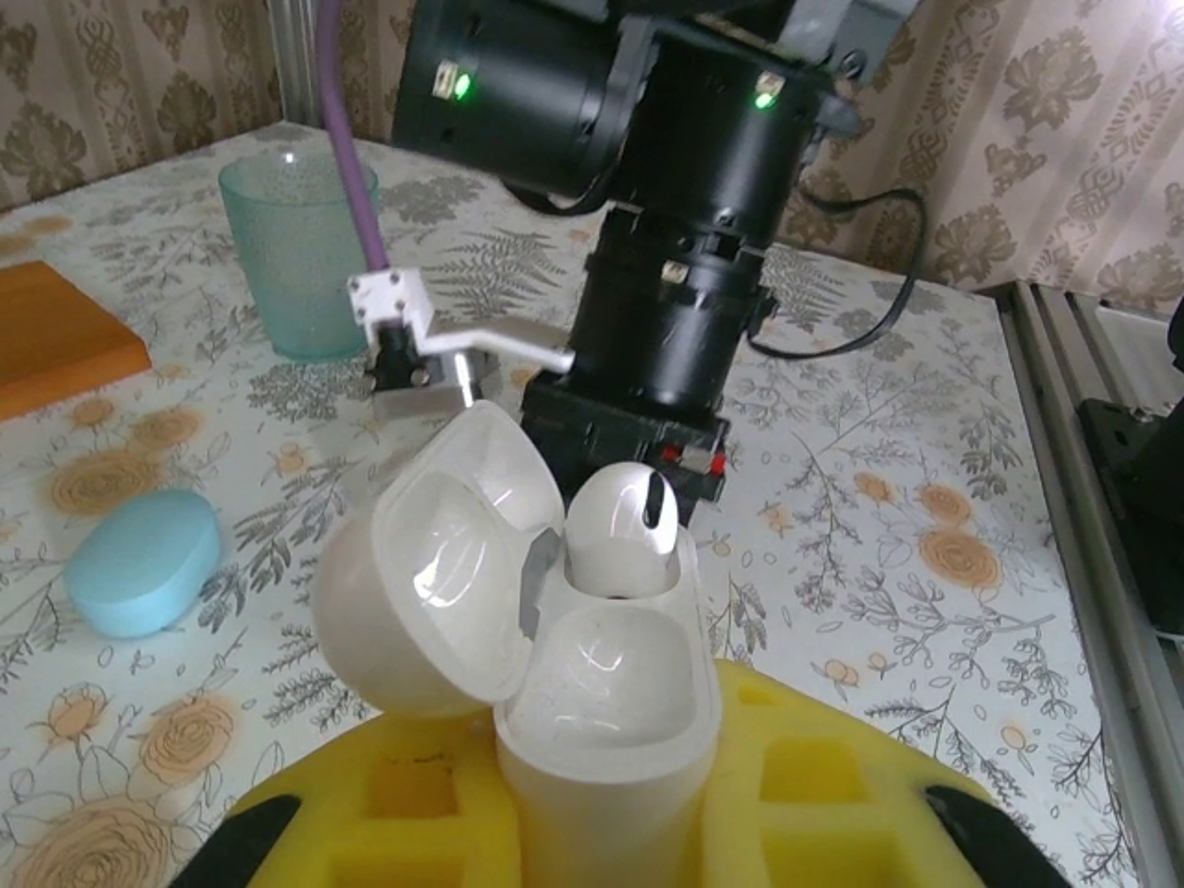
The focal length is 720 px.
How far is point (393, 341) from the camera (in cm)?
23.7
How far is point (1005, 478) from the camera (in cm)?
40.9
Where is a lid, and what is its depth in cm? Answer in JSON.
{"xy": [417, 591], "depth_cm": 6.0}
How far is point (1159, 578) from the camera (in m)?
0.35
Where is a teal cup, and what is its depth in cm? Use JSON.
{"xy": [293, 232], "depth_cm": 34.6}
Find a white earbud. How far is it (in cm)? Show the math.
Position in the image: (622, 517)
Edge pixels: (565, 530), (676, 530)
Span in the image = 676 - 565 = 111 px
Physical span ≈ 1.5 cm
Distance from the camera = focal length × physical span / span in the image = 720 × 1.5 / 111 = 9.7 cm
